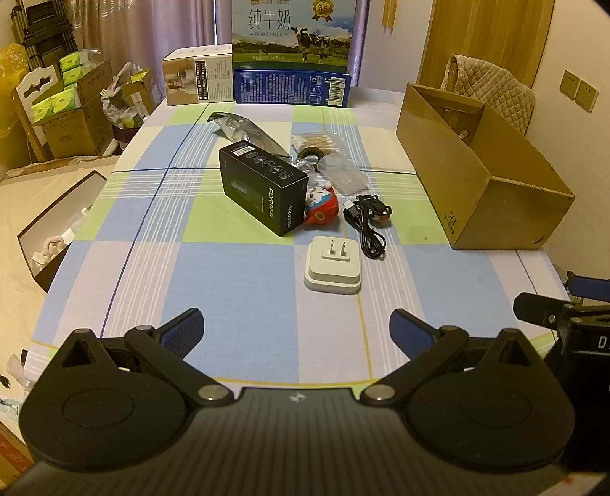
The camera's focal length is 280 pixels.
**Question:** Could you estimate how far the black carton located at (x=262, y=191) is from the camera (inches)?
**Answer:** 13.5 inches

**Question:** Which is nearer to us in this shot, the white plug adapter located at (x=332, y=265) or the spot at pixel (x=140, y=112)?
**Answer:** The white plug adapter located at (x=332, y=265)

**Question:** Between the white plug adapter located at (x=332, y=265) and the checked desk located at (x=236, y=275), how far is it (inches)?
**Answer:** 4.5 inches

**Question:** Estimate the camera's range to the red figurine located at (x=322, y=208). (in inches)
**Answer:** 14.1 inches

